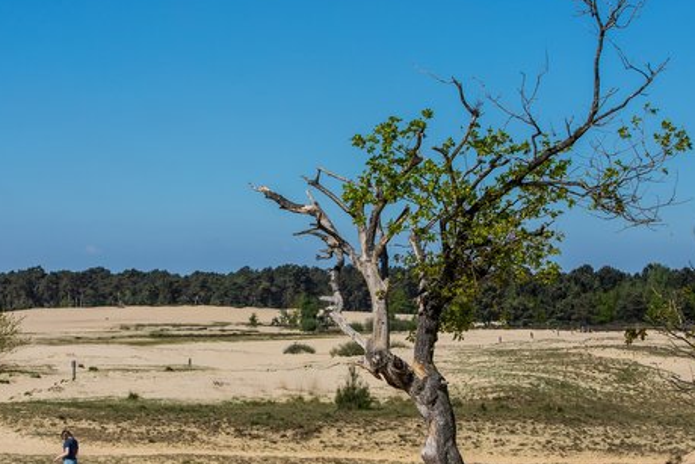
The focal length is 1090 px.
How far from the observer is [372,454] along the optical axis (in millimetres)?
34220

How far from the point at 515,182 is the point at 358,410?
2581 cm

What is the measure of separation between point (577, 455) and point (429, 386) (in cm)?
1866

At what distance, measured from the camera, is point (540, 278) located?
18.1 meters

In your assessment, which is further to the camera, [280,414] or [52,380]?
[52,380]

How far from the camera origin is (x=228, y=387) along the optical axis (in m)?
50.2

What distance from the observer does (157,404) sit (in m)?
44.5

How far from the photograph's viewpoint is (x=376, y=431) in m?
37.0

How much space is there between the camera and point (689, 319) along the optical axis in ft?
69.7

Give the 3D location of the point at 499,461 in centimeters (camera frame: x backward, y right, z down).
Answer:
(-3306, 460, 697)

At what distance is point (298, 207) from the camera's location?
1865cm

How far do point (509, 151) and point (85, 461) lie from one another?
18155mm

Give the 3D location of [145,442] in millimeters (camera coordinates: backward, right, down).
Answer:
(-35299, -6614, 6890)

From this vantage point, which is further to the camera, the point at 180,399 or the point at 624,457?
the point at 180,399

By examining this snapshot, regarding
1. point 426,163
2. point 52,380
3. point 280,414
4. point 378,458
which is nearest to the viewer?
point 426,163

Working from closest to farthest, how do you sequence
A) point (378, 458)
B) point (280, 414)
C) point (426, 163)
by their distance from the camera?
point (426, 163), point (378, 458), point (280, 414)

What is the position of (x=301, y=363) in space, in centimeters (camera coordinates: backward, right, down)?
(-6674, -284, 810)

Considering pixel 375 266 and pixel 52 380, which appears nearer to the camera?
pixel 375 266

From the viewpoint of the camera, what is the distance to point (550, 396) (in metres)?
47.0

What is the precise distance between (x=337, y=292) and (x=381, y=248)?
1.44 metres

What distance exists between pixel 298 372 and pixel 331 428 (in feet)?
65.3

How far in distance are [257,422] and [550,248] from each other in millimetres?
22133

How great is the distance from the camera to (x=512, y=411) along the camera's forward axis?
137 ft
